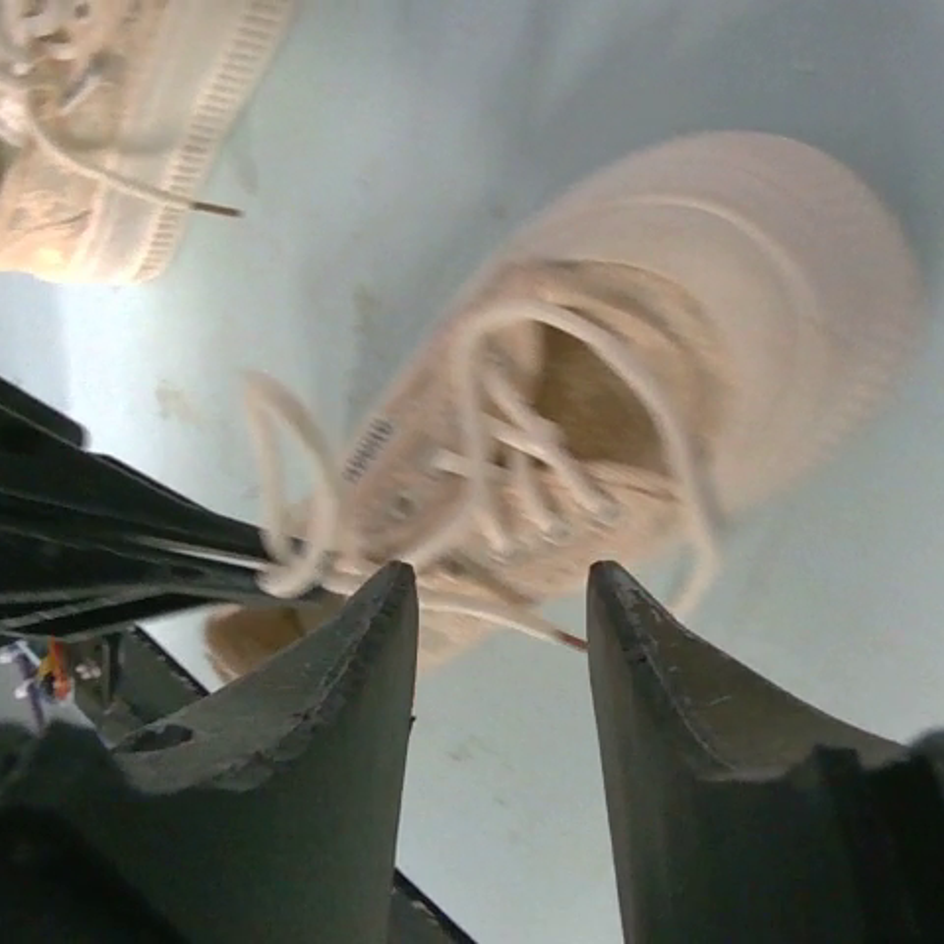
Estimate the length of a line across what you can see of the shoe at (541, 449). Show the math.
Physical span ≈ 17.0 cm
Edges: (290, 597), (901, 239)
Span in the image = √((901 - 290)² + (597 - 239)²) = 708 px
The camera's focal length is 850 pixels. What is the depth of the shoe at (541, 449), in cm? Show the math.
Depth = focal length · physical span / span in the image = 850 · 17.0 / 708 = 20.4 cm
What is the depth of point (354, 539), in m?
0.24
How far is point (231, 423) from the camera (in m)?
0.39
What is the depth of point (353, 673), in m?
0.09
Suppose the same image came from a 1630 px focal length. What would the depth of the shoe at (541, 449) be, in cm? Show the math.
Depth = focal length · physical span / span in the image = 1630 · 17.0 / 708 = 39.1 cm
